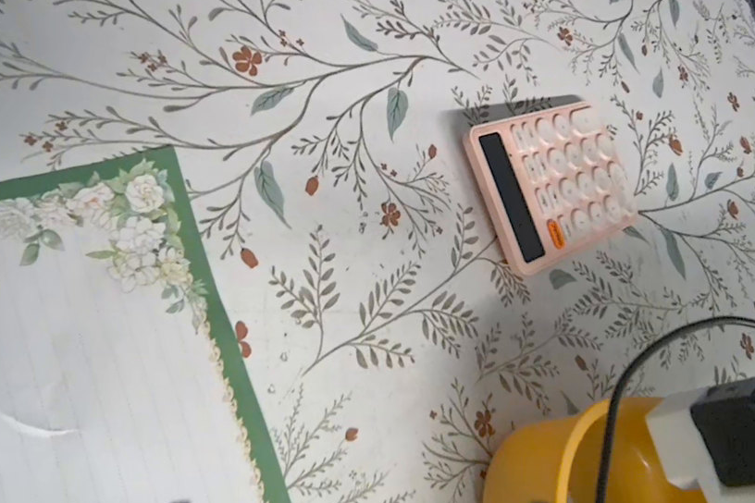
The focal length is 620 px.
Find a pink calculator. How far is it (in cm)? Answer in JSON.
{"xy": [550, 173], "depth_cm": 38.8}
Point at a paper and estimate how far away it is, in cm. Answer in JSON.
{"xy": [63, 404], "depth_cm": 23.2}
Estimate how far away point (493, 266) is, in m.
0.36
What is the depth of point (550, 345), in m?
0.36
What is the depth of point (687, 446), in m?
0.24
